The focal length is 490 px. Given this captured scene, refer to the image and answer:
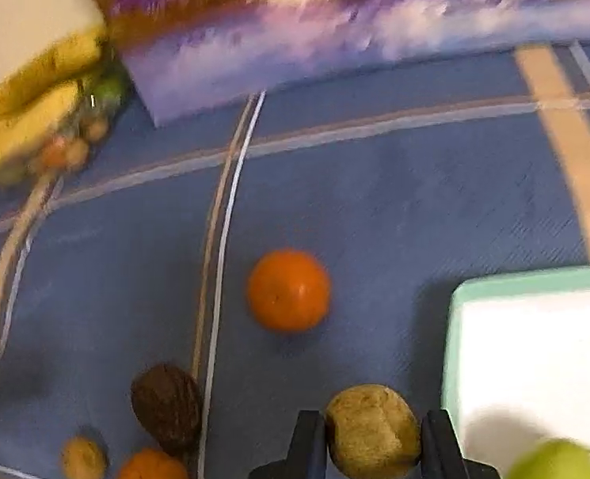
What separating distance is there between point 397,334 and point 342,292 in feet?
0.119

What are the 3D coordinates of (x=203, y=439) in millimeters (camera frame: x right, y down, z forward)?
(-47, 94, 218)

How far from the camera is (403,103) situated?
0.301m

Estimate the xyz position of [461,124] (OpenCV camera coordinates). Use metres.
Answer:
(0.096, -0.070, 0.272)

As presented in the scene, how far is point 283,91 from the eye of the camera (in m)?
0.358

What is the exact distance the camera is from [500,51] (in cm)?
30.7

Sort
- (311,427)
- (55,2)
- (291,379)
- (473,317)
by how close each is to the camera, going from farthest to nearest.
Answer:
(55,2), (291,379), (473,317), (311,427)

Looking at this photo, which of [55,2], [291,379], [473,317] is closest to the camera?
[473,317]

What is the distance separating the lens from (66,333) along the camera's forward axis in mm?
293

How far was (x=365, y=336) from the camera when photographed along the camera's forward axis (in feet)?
0.712

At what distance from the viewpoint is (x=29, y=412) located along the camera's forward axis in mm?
269

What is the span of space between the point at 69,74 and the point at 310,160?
0.243 m

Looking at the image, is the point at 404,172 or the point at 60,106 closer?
the point at 404,172

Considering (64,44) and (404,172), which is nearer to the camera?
(404,172)

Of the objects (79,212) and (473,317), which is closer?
(473,317)

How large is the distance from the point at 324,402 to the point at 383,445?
0.106 meters

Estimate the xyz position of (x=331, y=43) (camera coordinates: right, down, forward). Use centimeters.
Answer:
(2.2, -14.2, 33.1)

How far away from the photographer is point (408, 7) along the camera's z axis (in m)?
0.303

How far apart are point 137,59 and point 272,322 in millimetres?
259

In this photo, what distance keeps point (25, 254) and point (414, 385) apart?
331 millimetres

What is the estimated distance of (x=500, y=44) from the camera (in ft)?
1.001

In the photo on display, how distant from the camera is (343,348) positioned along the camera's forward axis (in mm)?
217

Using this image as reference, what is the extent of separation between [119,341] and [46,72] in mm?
260
